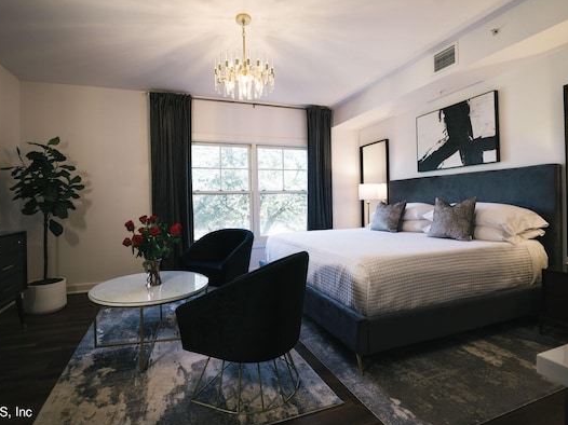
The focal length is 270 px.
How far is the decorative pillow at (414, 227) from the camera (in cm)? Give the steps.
Edge pixels: (402, 225), (429, 227)
Physical size ≈ 32.0 cm
Apparent size = √((429 − 402)² + (227 − 225)²) = 27 px
Depth = focal length × physical size ÷ apparent size = 270 × 32.0 ÷ 27 = 320.0 cm
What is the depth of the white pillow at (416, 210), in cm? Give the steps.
Edge pixels: (404, 209), (433, 209)
Physical size ≈ 35.3 cm
Apparent size = 433 − 404 = 29 px
Depth = focal length × physical size ÷ apparent size = 270 × 35.3 ÷ 29 = 328.7 cm
